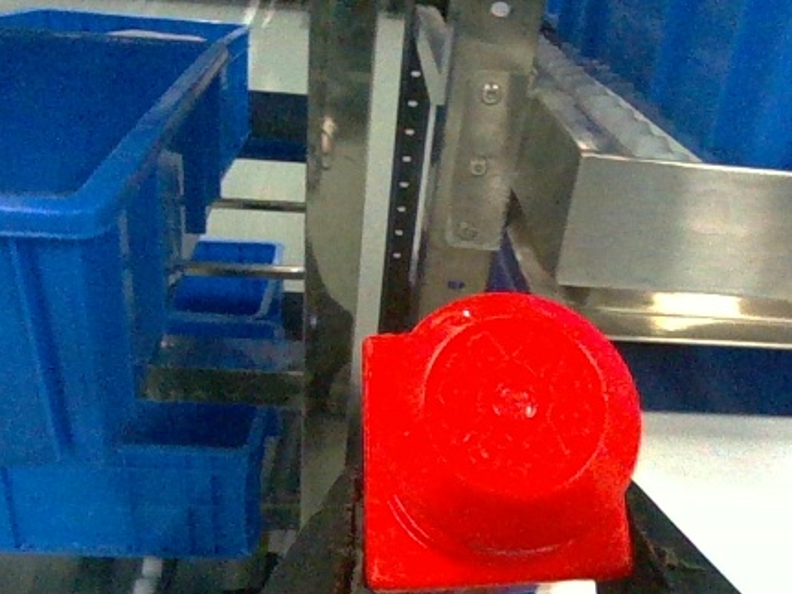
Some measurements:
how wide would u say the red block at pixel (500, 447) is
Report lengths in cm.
3.0

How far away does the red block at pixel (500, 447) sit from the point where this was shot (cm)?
7.4

